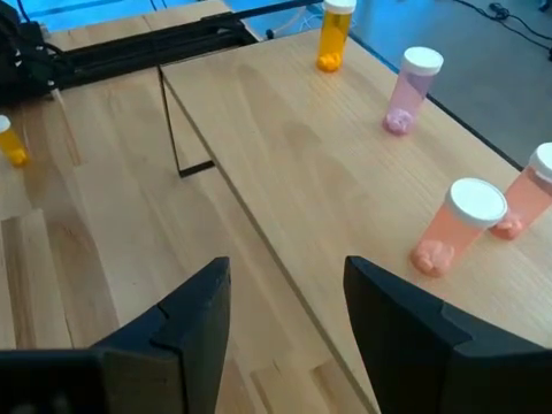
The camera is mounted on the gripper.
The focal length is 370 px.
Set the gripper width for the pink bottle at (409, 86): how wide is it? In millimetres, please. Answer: 25 millimetres
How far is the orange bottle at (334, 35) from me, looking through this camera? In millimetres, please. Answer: 323 millimetres
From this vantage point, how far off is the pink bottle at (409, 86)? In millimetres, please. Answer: 266 millimetres
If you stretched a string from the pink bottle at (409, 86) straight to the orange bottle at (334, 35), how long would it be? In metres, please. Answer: 0.09 metres
